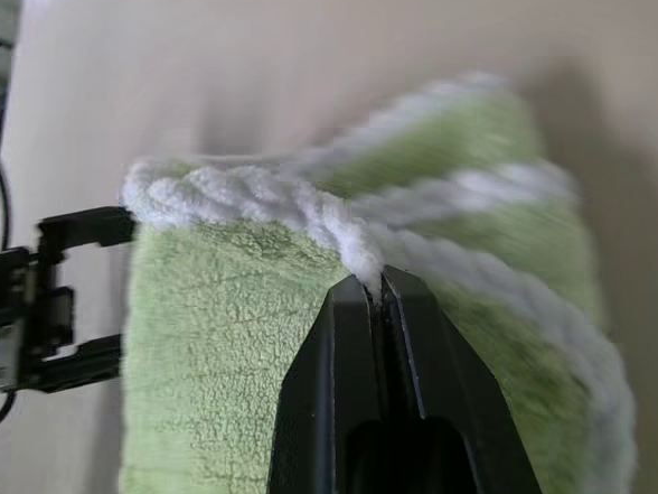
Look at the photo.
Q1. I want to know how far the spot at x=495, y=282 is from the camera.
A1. Maybe 9.3 cm.

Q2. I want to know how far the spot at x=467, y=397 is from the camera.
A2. Maybe 6.1 cm.

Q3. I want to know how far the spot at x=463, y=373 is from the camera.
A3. Maybe 6.4 cm.

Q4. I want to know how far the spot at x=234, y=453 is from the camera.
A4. Maybe 11.4 cm.

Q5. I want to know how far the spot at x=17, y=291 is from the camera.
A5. Maybe 20.8 cm.

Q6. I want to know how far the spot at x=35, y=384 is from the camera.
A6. Maybe 19.8 cm.

